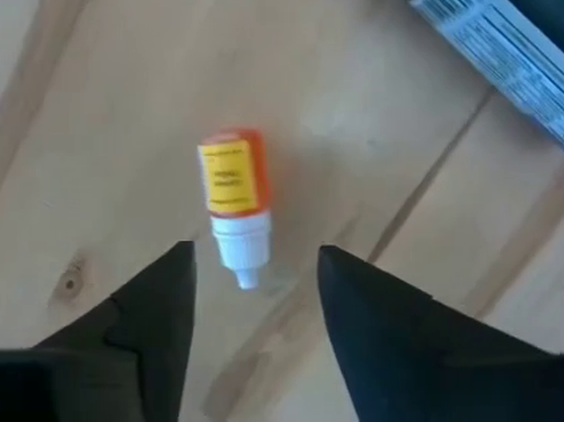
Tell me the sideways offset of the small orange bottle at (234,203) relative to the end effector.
Maybe 0.6cm to the left.

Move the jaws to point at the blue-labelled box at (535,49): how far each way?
6.5cm to the right and 5.1cm up to line up with the blue-labelled box at (535,49).

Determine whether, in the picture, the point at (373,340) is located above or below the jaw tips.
The point at (373,340) appears below the jaw tips in the picture.

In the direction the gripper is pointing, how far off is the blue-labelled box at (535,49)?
Looks like 1.0cm.

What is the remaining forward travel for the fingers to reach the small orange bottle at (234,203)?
Estimated 1.5cm.

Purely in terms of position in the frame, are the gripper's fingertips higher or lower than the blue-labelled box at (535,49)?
The gripper's fingertips are lower in the frame.

